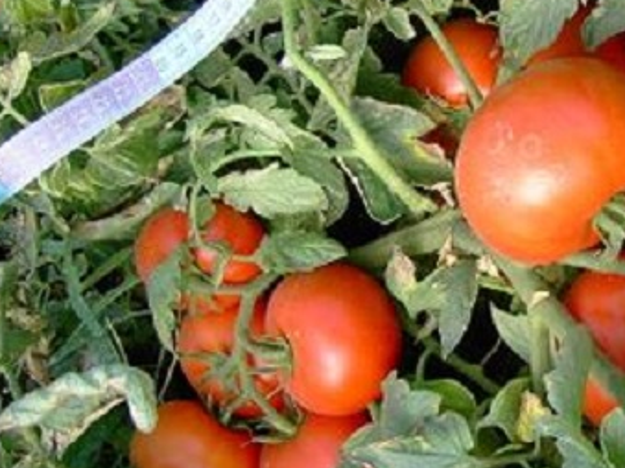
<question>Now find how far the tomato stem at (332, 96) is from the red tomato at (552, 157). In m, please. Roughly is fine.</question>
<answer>I'd say 0.09m.</answer>
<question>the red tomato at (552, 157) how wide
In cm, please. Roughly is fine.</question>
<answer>Best guess: 8cm.</answer>
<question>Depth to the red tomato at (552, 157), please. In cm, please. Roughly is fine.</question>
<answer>Estimated at 106cm.</answer>
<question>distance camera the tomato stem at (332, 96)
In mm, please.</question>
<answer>Around 1088mm.</answer>
